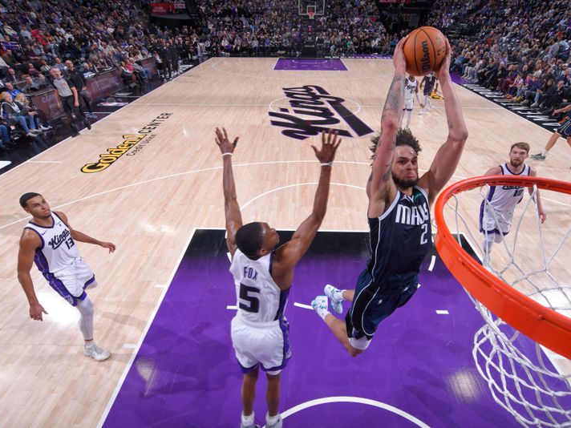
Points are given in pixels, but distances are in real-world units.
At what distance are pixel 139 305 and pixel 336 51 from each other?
2434 centimetres

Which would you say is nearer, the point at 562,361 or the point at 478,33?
the point at 562,361

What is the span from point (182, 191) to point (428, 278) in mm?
4612

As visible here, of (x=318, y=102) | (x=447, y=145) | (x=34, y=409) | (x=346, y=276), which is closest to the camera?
(x=447, y=145)

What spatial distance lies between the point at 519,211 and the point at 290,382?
5.05 meters

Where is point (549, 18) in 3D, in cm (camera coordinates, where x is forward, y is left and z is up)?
(1985, -1490, 1101)

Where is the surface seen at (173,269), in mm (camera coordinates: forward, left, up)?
(4803, 1510, -753)

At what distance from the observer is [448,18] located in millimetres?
27199

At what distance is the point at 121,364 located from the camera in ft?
11.7

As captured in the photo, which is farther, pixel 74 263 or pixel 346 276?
pixel 346 276

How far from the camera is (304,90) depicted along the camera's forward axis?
47.3ft

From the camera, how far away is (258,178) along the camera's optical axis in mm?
7267

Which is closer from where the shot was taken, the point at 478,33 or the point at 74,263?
the point at 74,263

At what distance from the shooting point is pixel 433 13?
29.2m

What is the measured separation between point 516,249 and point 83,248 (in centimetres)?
640

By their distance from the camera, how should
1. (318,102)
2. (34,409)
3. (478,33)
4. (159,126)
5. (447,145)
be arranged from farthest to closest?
1. (478,33)
2. (318,102)
3. (159,126)
4. (34,409)
5. (447,145)

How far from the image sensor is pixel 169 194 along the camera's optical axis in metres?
6.74

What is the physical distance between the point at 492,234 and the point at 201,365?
3.57 metres

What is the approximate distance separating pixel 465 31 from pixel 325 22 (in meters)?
10.1

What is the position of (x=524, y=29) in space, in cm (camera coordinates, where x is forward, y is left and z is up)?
(1985, -1344, 1041)

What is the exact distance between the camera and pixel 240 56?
79.4ft

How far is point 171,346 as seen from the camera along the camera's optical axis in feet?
12.3

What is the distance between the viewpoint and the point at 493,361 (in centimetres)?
361
